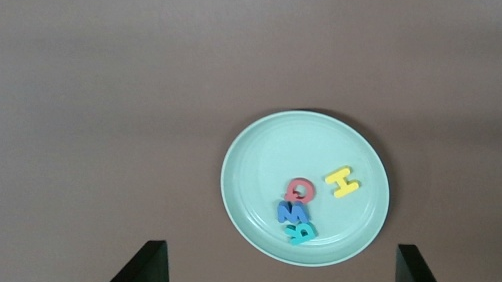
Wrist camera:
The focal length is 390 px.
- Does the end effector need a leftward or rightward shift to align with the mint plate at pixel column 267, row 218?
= left
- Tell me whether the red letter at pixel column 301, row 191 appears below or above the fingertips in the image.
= above
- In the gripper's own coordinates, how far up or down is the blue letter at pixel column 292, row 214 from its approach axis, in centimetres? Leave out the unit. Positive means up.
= -8.4
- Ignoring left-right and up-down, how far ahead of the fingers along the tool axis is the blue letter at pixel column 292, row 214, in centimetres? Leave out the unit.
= 30.4
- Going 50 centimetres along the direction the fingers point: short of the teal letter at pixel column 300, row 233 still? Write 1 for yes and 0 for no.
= 0
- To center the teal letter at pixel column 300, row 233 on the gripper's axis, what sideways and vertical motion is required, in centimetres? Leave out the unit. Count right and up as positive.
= (0.1, -11.1)
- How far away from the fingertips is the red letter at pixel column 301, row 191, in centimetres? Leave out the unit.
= 31.2
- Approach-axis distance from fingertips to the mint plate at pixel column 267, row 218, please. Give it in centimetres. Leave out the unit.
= 32.3
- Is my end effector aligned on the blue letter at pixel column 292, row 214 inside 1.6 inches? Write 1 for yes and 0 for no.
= 0
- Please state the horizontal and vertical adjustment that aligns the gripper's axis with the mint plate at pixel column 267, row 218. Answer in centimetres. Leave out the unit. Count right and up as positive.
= (-4.1, -9.5)
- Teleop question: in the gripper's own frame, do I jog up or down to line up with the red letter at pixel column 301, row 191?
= down
